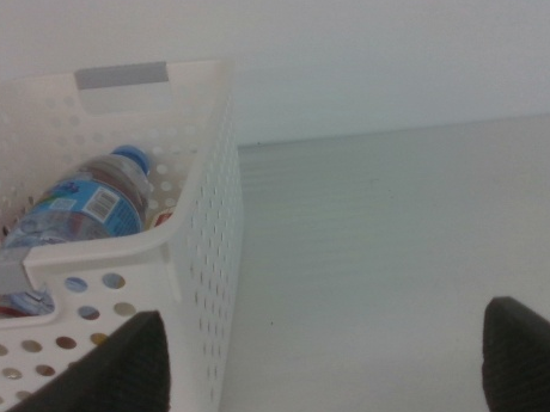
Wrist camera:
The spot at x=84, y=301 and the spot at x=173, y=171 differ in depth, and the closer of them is the spot at x=84, y=301.
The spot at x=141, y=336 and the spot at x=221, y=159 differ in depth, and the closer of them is the spot at x=141, y=336.
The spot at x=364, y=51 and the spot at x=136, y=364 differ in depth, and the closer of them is the spot at x=136, y=364.
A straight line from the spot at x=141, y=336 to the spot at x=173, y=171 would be 0.38 m long.
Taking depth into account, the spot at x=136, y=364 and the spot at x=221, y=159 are 0.25 m apart.
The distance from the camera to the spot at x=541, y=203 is 0.46 m.
